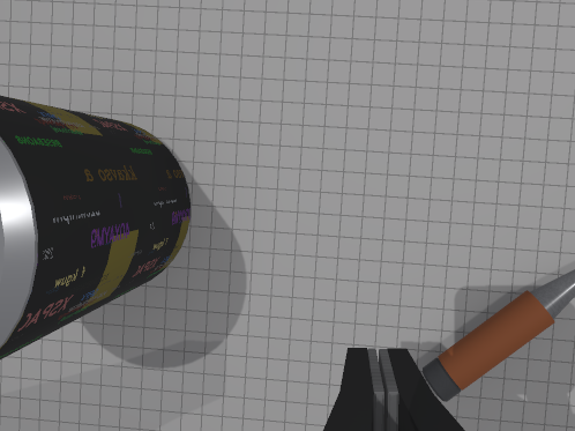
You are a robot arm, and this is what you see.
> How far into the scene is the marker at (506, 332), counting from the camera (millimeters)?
189 mm
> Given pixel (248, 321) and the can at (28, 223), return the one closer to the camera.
The can at (28, 223)
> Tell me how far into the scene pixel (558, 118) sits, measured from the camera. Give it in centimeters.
19.3 cm
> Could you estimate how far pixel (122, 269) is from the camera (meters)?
0.163 m
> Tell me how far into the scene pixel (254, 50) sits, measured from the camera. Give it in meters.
0.209 m
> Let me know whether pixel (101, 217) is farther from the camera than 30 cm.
No
